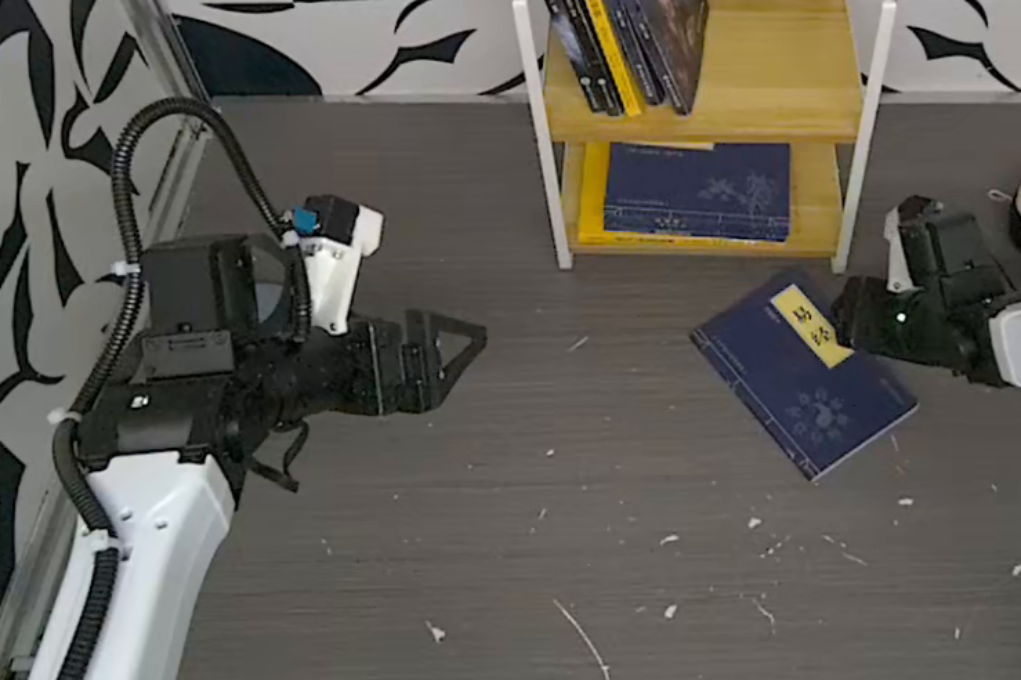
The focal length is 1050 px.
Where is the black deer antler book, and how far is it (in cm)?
(582, 24), 86.0 cm
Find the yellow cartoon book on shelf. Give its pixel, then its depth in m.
(594, 225), 1.063 m
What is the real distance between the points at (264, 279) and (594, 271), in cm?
46.0
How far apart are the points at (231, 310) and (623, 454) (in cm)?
43.9
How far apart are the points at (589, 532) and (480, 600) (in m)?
0.106
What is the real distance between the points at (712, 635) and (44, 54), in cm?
81.4
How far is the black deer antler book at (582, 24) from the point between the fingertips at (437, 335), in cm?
27.7
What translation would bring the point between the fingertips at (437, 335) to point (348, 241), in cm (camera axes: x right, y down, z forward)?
-4.5, -7.4, -7.6
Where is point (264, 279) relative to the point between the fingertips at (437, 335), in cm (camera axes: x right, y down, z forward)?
-8.2, -5.1, -13.5
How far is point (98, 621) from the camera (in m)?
0.460
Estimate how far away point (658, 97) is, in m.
0.930
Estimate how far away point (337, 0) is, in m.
1.194
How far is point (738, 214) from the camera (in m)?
1.040
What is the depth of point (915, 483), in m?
0.944
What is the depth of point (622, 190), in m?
1.064
